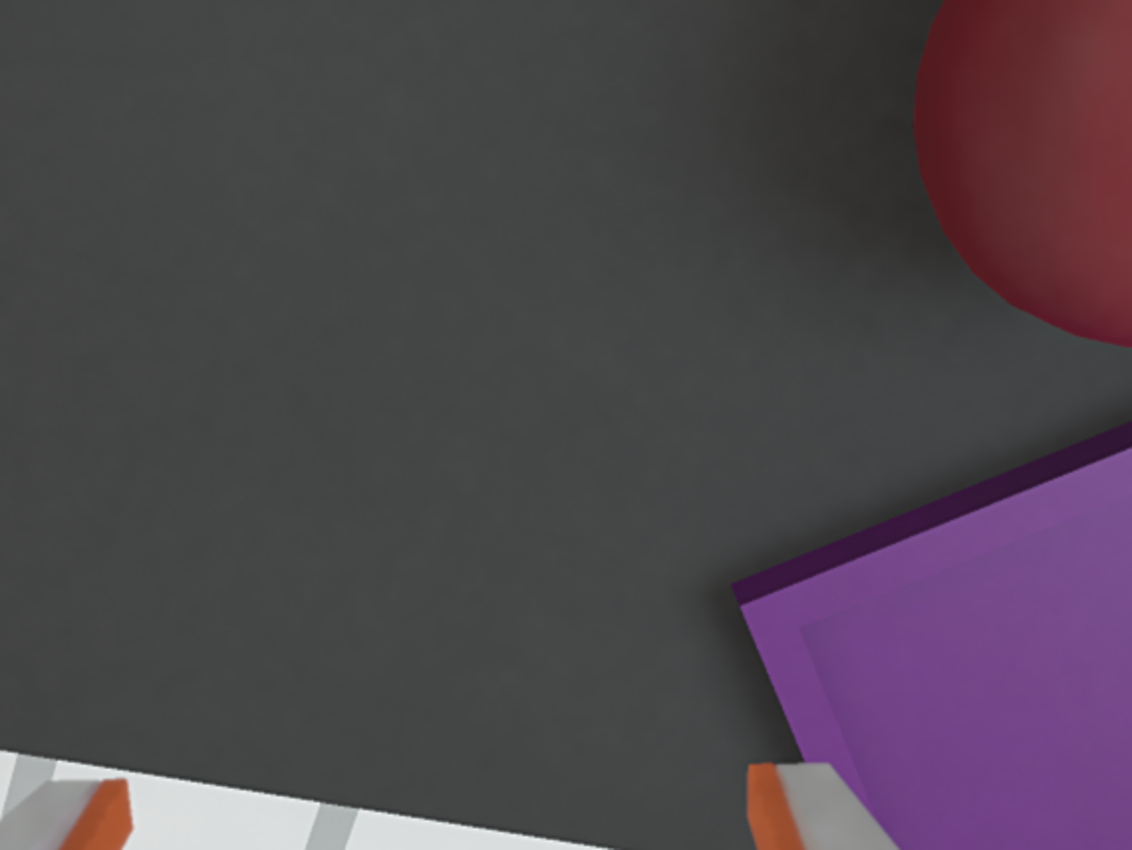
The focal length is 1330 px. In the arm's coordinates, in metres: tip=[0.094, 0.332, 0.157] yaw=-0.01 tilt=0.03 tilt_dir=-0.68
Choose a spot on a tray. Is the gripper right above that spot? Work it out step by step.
Tray: at (1111, 678)
Spot straight below the gripper: (466, 454)
Gap right in the picture ≈ 0.113 m
Gap up in the picture ≈ -0.044 m
Picture right, in the arm's axes = (cos(yaw), sin(yaw)) = (cos(-0.01), sin(-0.01)) = (1.000, -0.010)
Picture up, in the arm's axes = (-sin(yaw), cos(yaw)) = (0.010, 1.000)
Move = gap right * picture right + gap up * picture up = 0.113 * (1.000, -0.010) + (-0.044) * (0.010, 1.000) = (0.113, -0.045) m
New position = tip + move = (0.094, 0.332) + (0.113, -0.045) = (0.207, 0.287) m
Distance to move = sqrt(0.113^2 + (-0.045)^2) = 0.122 m
Lined up (within 0.02 m)? 0.122 >= 0.02, so no
